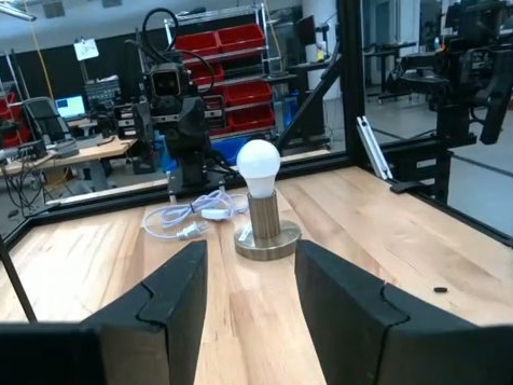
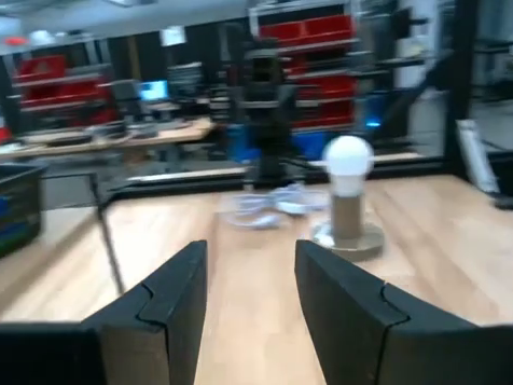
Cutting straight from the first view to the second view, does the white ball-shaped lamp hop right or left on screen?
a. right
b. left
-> a
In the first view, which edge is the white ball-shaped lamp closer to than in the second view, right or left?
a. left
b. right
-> a
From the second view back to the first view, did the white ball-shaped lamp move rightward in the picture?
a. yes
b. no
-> b
